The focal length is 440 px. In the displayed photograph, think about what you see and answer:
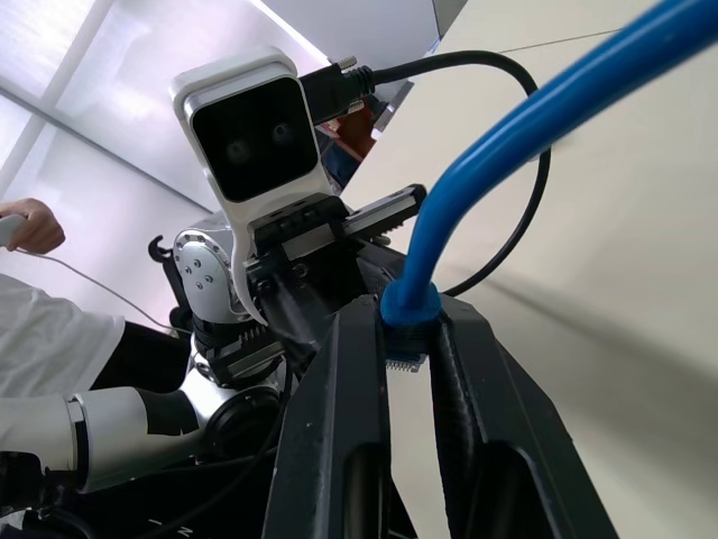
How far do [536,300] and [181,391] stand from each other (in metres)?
0.273

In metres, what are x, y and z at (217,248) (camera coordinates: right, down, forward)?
(-0.080, -0.012, 0.259)

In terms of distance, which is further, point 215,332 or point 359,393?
point 215,332

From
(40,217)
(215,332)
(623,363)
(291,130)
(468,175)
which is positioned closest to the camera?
(468,175)

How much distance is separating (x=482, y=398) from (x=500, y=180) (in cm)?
3.1

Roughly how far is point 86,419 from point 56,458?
2.7 cm

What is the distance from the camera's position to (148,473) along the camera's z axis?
1.028 ft

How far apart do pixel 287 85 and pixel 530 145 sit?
11.3 cm

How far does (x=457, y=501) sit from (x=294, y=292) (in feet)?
0.324

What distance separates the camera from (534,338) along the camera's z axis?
0.276 m

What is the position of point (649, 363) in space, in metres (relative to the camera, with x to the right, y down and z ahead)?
(0.146, 0.046, 0.216)

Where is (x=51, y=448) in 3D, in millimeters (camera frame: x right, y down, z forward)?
(-184, 109, 266)

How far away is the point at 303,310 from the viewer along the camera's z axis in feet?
0.474

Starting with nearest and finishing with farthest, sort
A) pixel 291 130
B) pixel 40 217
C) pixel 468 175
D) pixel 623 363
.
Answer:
1. pixel 468 175
2. pixel 291 130
3. pixel 623 363
4. pixel 40 217

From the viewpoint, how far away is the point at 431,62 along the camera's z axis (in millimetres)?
179

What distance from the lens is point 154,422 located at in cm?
30.8

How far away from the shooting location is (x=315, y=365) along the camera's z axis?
71 millimetres

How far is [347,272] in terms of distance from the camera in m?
0.168

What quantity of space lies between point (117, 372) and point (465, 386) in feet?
3.019

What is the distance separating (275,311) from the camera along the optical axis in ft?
0.511

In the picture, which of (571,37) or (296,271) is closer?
(296,271)

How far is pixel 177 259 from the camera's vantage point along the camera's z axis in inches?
11.19

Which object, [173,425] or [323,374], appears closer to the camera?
[323,374]
